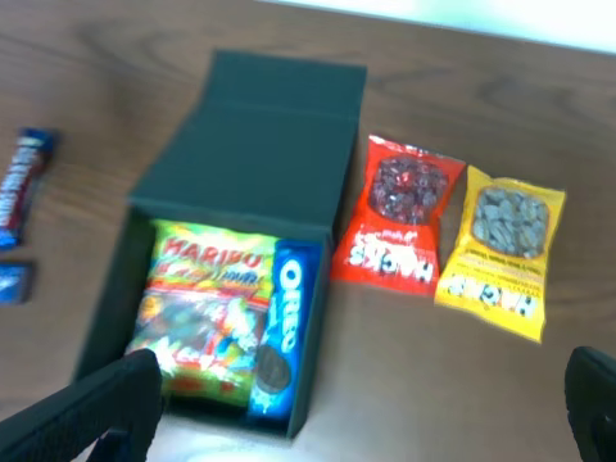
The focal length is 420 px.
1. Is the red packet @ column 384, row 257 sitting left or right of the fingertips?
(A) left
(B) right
B
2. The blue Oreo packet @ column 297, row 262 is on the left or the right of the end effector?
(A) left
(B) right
A
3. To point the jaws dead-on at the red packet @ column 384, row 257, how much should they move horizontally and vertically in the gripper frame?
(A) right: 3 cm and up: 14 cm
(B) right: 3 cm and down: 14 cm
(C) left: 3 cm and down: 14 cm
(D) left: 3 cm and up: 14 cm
B
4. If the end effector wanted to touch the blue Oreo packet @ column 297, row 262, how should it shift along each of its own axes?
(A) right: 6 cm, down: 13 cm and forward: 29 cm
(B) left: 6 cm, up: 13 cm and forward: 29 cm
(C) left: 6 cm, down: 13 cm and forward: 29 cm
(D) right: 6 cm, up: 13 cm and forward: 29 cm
C
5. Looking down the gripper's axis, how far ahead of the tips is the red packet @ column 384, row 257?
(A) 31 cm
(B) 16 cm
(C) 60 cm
A
